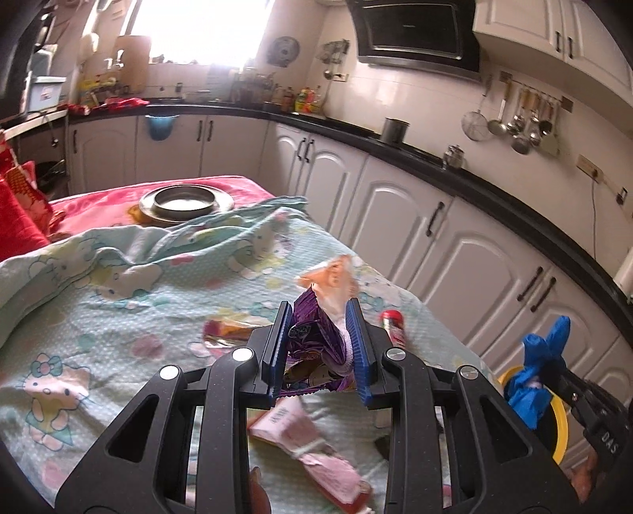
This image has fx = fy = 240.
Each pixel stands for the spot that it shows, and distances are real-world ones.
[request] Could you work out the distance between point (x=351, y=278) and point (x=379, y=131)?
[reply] 1.489m
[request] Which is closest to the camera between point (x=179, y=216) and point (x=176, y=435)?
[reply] point (x=176, y=435)
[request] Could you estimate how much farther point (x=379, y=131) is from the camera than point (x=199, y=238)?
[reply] 1.112m
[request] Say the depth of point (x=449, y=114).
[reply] 1.057m
